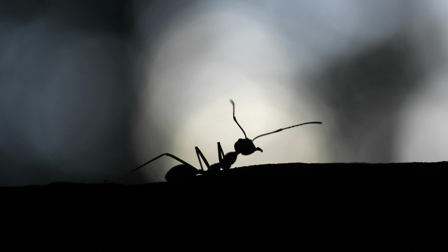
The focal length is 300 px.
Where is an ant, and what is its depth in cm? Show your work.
Location: (215, 167)
Edges: (104, 182), (321, 123)
Span in the image = √((321 - 104)² + (182 - 123)²) = 225 px
Actual span ≈ 1.7 cm
Distance = focal length · actual span / span in the image = 300 · 1.7 / 225 = 2.3 cm
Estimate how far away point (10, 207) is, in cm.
1.0
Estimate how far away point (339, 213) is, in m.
0.01
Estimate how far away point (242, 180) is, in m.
0.01
